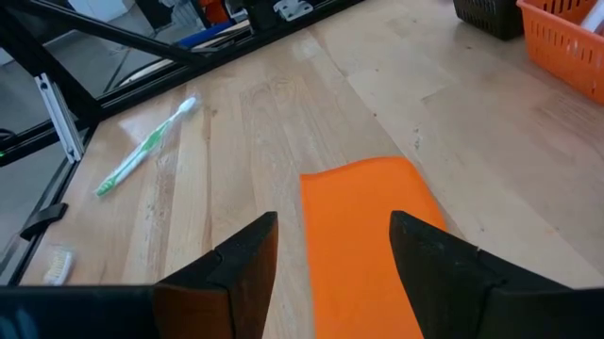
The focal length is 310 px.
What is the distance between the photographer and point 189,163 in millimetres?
369

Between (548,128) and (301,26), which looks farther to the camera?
(301,26)

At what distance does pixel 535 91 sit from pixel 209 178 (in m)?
0.323

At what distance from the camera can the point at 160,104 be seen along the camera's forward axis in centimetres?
52.2

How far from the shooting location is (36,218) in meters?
0.386

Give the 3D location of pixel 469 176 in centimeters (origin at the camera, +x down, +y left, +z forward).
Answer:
(0.4, -12.6, 23.0)

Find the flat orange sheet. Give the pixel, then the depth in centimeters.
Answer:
[367, 234], 22.2 centimeters

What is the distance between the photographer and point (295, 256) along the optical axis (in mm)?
234

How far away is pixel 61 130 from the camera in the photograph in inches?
19.07

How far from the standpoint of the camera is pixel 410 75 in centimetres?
34.0

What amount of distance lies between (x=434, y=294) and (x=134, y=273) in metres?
0.283

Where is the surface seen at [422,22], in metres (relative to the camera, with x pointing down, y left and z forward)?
(-0.202, -0.161, 0.410)

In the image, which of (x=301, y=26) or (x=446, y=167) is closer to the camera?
(x=446, y=167)

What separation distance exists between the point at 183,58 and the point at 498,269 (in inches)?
22.44

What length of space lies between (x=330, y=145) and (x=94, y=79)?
403.0 centimetres

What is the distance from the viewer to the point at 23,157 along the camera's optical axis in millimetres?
567

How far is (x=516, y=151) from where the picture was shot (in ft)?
0.757

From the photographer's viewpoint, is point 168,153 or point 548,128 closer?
point 548,128
